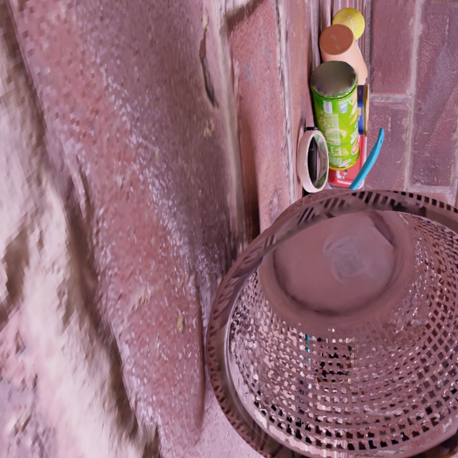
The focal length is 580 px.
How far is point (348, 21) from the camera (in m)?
1.121
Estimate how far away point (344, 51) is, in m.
0.969
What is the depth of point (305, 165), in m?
0.804
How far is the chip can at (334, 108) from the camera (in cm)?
94.9
